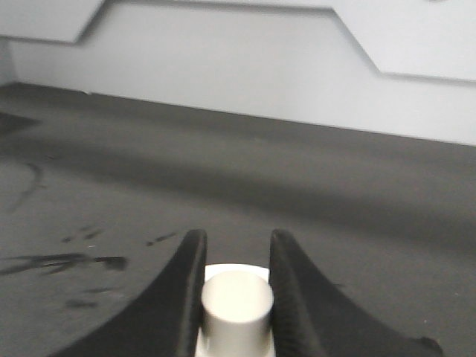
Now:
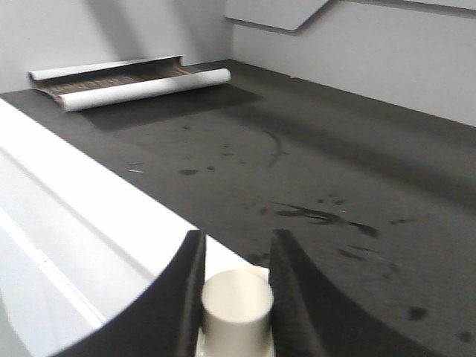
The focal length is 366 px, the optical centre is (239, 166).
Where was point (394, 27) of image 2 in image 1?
[170, 30]
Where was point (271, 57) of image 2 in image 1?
[60, 74]
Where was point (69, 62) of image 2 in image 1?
out of view
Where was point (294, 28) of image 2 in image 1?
[73, 40]
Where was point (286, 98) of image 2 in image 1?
[71, 118]
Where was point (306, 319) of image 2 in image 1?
on the gripper
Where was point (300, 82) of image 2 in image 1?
[95, 98]
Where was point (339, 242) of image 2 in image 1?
[72, 291]
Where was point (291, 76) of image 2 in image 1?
[87, 92]
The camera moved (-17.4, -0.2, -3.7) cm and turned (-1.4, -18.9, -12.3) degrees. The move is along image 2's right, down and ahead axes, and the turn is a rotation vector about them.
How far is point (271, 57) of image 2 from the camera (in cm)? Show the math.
Same point in image 1: (60, 74)
Lens distortion: small
Without the rotation = (60, 74) rotated by (1.4, 18.9, 12.3) degrees = (213, 52)
Shift in x = 213 − 271 = -58 px
Pixels from centre = 213 − 239 = -26 px
Depth = (focal length × move right − pixels from centre × move ahead) / shift = (366 × (-17.4) − (-26) × (-3.7)) / (-58) = (-6368.4 − 96.2) / (-58) = -6464.6 / (-58) = 111.5 cm
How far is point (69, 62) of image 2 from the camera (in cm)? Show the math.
Same point in image 1: out of view, so can't triangulate
Estimated depth ≈ 84.8 cm
